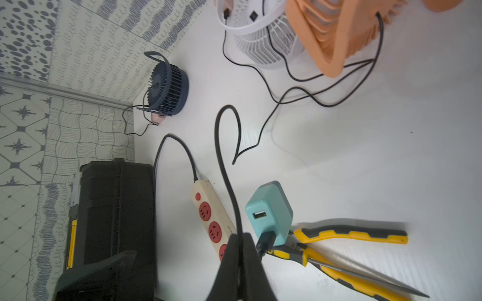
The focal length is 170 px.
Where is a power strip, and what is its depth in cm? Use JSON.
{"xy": [216, 221], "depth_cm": 33.9}
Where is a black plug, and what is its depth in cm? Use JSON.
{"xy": [266, 239], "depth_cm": 12.0}
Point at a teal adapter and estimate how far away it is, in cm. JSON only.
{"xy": [268, 208], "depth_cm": 12.3}
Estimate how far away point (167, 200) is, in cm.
52.2
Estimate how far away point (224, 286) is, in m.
0.06
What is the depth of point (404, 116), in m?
0.20
